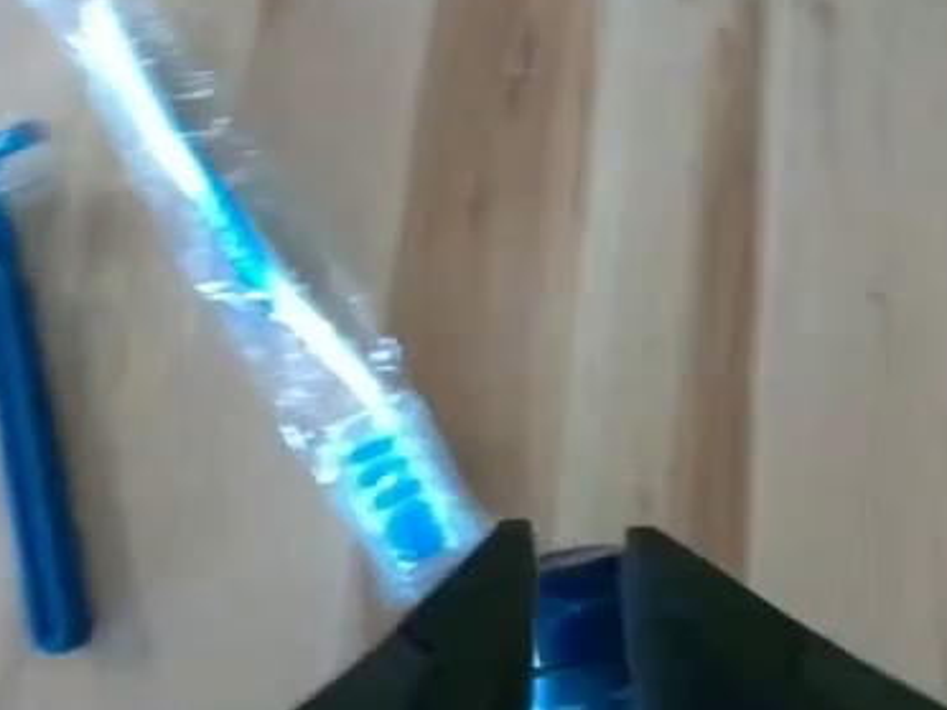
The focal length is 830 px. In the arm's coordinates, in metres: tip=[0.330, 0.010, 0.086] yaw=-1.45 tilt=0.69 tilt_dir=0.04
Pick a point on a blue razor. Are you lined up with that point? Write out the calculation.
Blue razor: at (3, 388)
Going straight down, the gripper lands at: (545, 616)
Gap right in the picture: about -0.116 m
Gap up in the picture: about 0.050 m
Picture right, in the arm's axes = (cos(yaw), sin(yaw)) = (cos(-1.45), sin(-1.45)) = (0.121, -0.993)
Picture up, in the arm's axes = (-sin(yaw), cos(yaw)) = (0.993, 0.121)
Move = gap right * picture right + gap up * picture up = -0.116 * (0.121, -0.993) + 0.050 * (0.993, 0.121) = (0.036, 0.121) m
New position = tip + move = (0.330, 0.010) + (0.036, 0.121) = (0.366, 0.131) m
Distance to move = sqrt(0.036^2 + 0.121^2) = 0.126 m
Lined up (within 0.02 m)? 0.126 >= 0.02, so no
